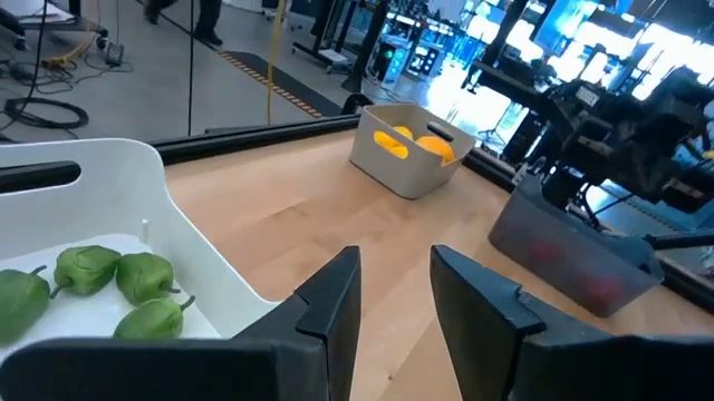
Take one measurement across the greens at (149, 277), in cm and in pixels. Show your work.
Actual size ~ 3.6 cm
Edges: (116, 282), (173, 275)
Size in the image = sqrt((173 - 116)**2 + (282 - 275)**2) = 57 px
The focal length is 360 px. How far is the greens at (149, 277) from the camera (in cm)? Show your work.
Distance = focal length * actual size / size in the image = 360 * 3.6 / 57 = 22.7 cm
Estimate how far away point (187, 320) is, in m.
0.244
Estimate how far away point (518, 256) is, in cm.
48.5
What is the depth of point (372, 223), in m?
0.435
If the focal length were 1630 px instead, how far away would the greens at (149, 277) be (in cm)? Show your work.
Distance = focal length * actual size / size in the image = 1630 * 3.6 / 57 = 102.9 cm
